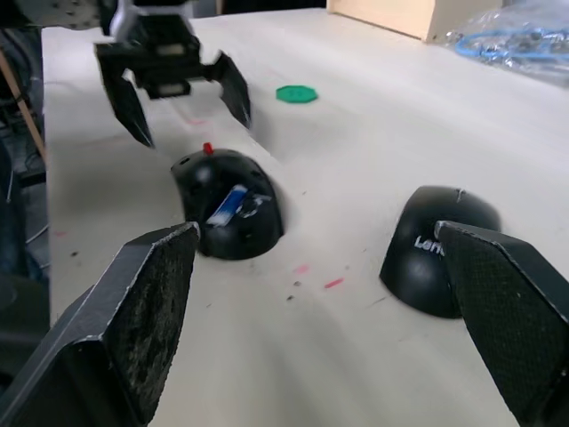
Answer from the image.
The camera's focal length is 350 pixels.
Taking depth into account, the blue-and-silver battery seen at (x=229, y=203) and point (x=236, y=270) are 41 mm apart.
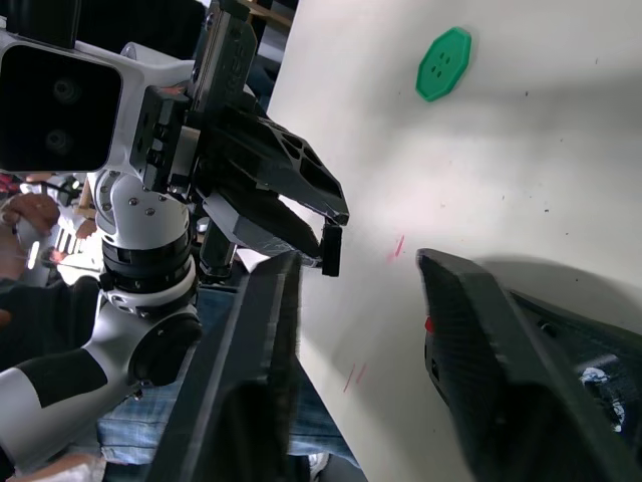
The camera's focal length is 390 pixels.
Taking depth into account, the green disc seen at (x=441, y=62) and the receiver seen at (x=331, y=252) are 193 mm apart.
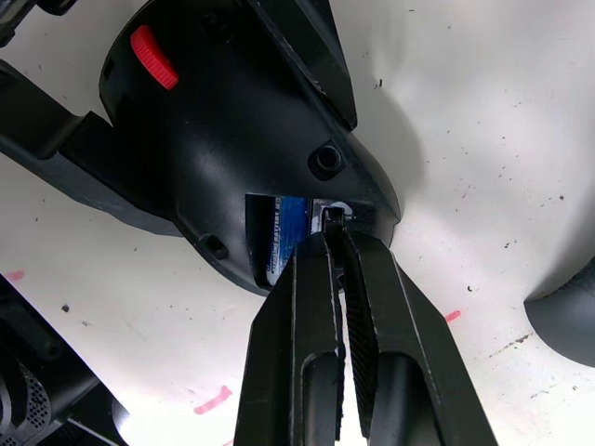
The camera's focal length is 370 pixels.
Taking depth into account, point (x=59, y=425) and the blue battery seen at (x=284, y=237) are 286 mm apart.
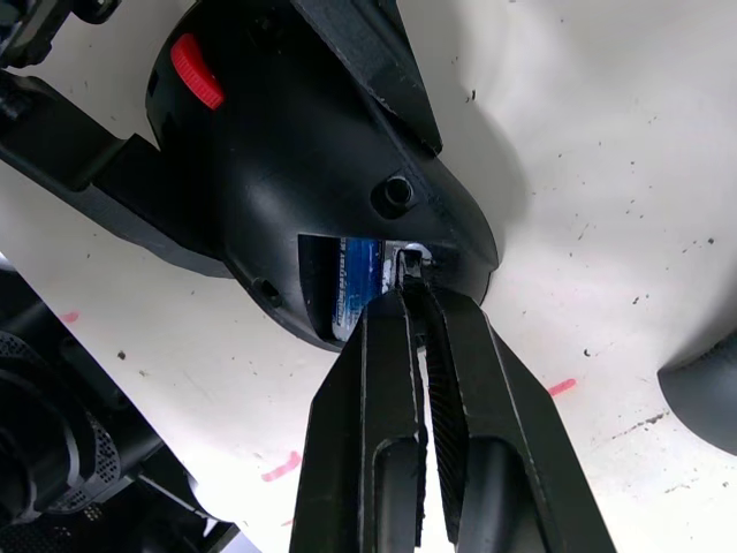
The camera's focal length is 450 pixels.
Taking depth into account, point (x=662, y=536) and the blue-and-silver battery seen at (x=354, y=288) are 122 mm apart.
